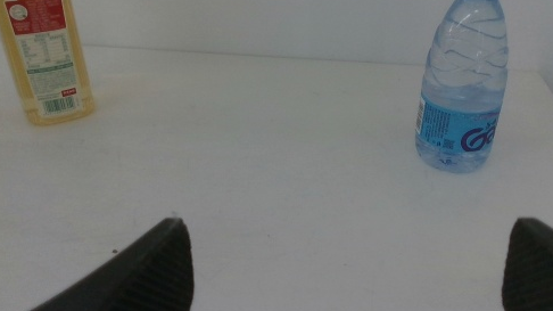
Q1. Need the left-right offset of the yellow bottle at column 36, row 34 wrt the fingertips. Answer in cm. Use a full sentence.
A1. Seen from the wrist camera, the yellow bottle at column 36, row 34 is offset from the fingertips by 24.7 cm left.

